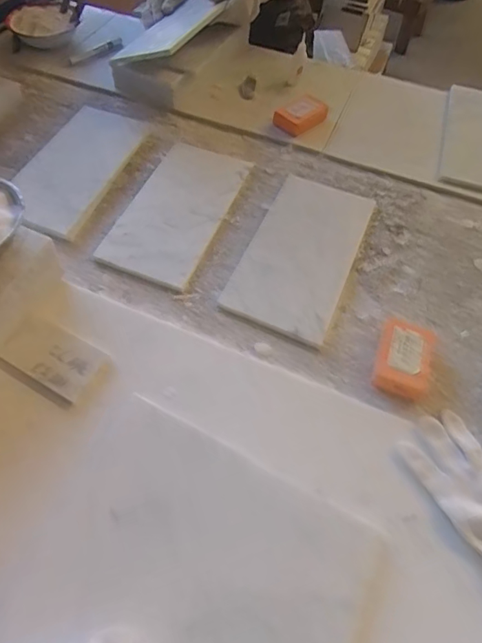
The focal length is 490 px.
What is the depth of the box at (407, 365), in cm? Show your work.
Opposite edges: (413, 324), (396, 397)
True size ≈ 9.5 cm
Apparent size = √((413 - 396)² + (397 - 324)²) = 75 px
Distance = focal length × true size / apparent size = 490 × 9.5 / 75 = 62.1 cm
